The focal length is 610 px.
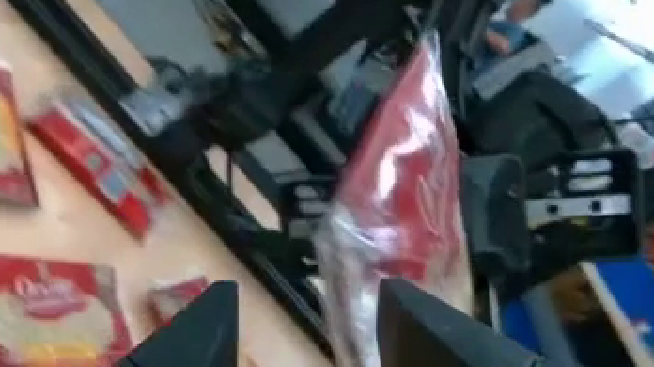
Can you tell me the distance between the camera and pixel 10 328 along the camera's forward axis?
0.403 metres

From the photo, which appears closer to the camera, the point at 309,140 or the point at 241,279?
the point at 241,279

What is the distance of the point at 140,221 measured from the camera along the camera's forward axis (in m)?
0.607

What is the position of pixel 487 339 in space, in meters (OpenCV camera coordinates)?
(0.020, 0.020, 0.080)

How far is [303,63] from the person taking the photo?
2.190 ft

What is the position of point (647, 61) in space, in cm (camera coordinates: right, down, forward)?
(241.7, -92.6, 498.9)

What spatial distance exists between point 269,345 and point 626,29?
16.783 ft

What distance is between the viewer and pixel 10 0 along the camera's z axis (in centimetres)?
64.7

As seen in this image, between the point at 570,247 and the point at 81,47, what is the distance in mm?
578

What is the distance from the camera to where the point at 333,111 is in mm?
1101

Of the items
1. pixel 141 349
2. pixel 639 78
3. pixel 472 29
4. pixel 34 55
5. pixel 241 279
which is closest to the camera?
pixel 141 349

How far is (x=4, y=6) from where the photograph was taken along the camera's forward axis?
0.633m

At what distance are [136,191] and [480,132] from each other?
37.3cm

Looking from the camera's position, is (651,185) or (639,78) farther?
(639,78)

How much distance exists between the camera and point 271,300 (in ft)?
2.471

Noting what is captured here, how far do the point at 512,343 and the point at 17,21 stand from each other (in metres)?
0.695

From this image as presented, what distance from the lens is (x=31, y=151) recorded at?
540 mm

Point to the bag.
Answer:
[397, 179]
